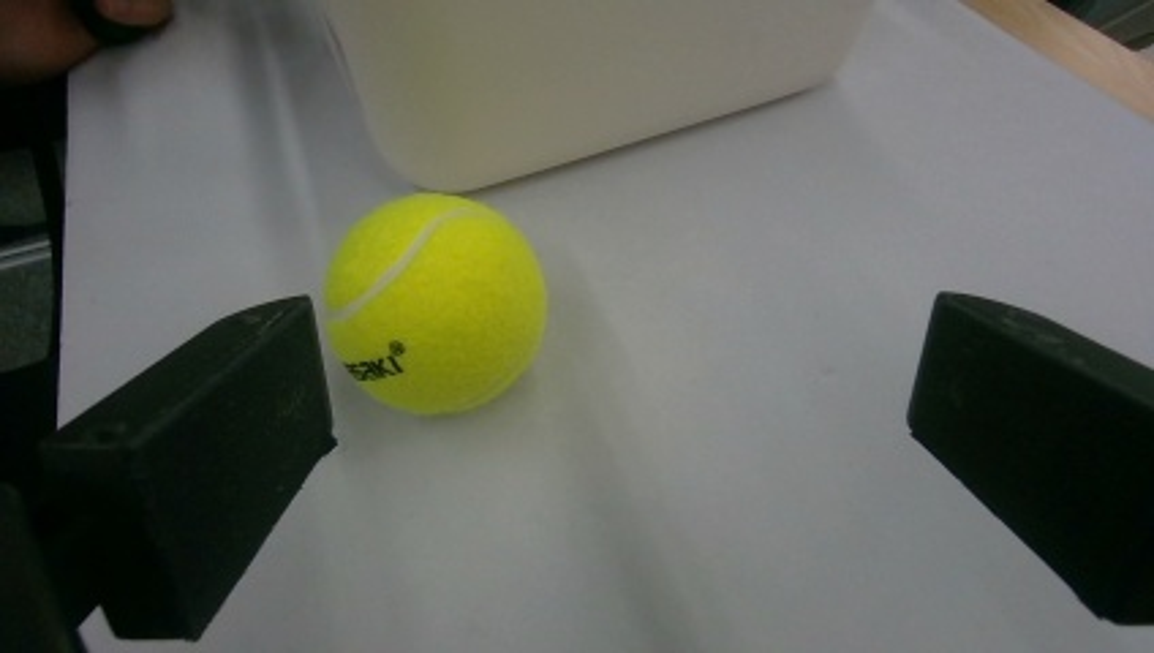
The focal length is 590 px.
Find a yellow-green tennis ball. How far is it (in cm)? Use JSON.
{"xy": [434, 284], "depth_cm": 15.4}
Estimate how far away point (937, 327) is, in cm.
8.5
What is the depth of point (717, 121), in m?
0.293
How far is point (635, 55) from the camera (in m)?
0.232
